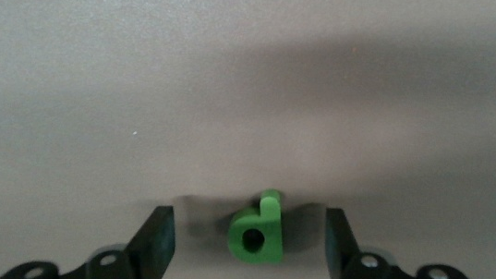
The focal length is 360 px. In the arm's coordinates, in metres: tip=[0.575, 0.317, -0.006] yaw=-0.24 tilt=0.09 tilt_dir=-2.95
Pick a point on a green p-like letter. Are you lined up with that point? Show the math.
Green p-like letter: at (256, 228)
Where the gripper would land: (252, 223)
Gap right in the image ~ 0.004 m
Gap up in the image ~ 0.002 m
Image right, in the arm's axes = (cos(yaw), sin(yaw)) = (cos(-0.24), sin(-0.24)) = (0.971, -0.238)
Image up, in the arm's axes = (-sin(yaw), cos(yaw)) = (0.238, 0.971)
Move = gap right * image right + gap up * image up = 0.004 * (0.971, -0.238) + 0.002 * (0.238, 0.971) = (0.004, 0.001) m
Target = tip + move = (0.575, 0.317) + (0.004, 0.001) = (0.579, 0.318) m
Length of the move = sqrt(0.004**2 + 0.001**2) = 0.004 m
Lined up (within 0.02 m)? 0.004 < 0.02, so yes
